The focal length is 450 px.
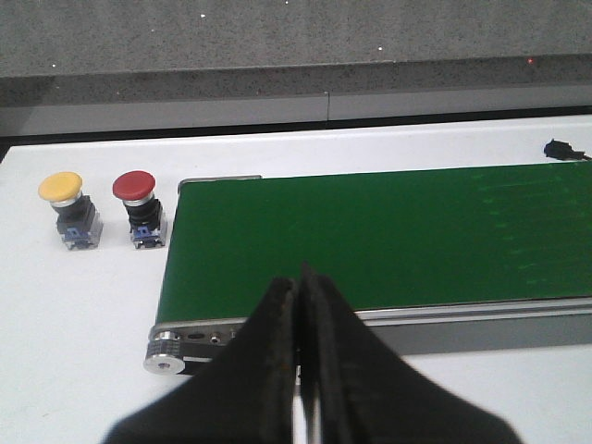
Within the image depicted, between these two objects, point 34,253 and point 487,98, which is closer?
point 34,253

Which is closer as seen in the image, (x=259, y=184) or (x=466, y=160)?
(x=259, y=184)

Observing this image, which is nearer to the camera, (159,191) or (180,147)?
(159,191)

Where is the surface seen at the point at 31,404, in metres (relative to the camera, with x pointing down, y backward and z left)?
(0.157, -0.353, 0.205)

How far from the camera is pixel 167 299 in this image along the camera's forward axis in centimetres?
34.1

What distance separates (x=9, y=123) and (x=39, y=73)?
0.313 feet

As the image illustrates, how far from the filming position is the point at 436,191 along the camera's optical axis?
1.372ft

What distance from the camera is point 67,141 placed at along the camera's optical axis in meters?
0.595

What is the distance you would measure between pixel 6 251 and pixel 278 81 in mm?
346

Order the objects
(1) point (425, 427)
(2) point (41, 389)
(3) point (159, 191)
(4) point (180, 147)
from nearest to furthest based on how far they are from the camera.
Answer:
1. (1) point (425, 427)
2. (2) point (41, 389)
3. (3) point (159, 191)
4. (4) point (180, 147)

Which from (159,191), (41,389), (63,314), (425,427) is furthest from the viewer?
(159,191)

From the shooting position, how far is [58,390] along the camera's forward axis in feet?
1.184

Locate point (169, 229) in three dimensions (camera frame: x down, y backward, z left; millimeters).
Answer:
(30, -483, 135)

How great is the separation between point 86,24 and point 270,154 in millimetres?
315

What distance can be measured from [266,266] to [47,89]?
0.374 metres

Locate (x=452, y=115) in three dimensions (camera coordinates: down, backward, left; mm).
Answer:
(-115, -610, -209)

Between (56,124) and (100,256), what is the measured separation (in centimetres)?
22.5

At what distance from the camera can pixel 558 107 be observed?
0.615 metres

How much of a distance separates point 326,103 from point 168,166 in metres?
0.213

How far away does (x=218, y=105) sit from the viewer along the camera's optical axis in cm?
57.4

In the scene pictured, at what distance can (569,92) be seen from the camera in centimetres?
59.4

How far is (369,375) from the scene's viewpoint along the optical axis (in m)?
0.072

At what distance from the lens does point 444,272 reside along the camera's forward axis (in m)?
0.354
